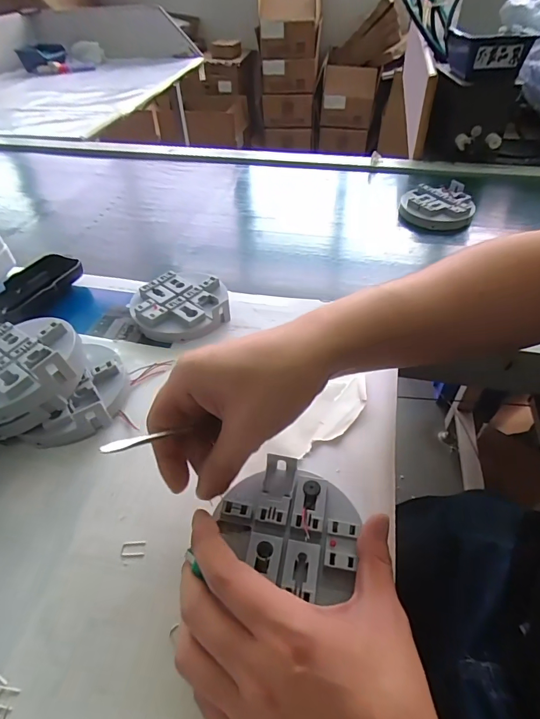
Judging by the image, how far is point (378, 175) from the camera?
29.49 inches

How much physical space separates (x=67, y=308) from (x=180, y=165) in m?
0.421

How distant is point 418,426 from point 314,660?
1.154 meters

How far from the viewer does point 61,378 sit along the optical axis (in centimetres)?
32.3

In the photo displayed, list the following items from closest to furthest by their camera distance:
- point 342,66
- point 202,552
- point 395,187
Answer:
point 202,552
point 395,187
point 342,66

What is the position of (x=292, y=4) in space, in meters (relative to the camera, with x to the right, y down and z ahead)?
(0.110, -1.716, 2.026)

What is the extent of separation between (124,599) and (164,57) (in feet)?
5.458

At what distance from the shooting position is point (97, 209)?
65.9cm

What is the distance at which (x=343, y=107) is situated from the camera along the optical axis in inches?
91.11

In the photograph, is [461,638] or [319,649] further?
[461,638]

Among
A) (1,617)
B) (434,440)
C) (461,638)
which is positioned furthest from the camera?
(434,440)

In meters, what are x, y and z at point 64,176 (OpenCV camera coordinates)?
(-0.368, -0.328, 0.753)

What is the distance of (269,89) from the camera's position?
86.86 inches

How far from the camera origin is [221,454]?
255 millimetres

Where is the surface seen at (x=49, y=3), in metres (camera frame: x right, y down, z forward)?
(-1.079, -1.746, 2.058)

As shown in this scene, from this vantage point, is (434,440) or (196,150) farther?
(434,440)

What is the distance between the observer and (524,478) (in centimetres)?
96.0

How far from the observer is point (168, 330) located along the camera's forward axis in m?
0.419

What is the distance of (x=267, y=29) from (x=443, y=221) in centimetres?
202.9

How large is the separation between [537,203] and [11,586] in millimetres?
855

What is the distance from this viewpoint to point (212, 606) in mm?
217

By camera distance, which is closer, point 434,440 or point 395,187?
point 395,187

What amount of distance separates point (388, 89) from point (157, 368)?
243.9cm
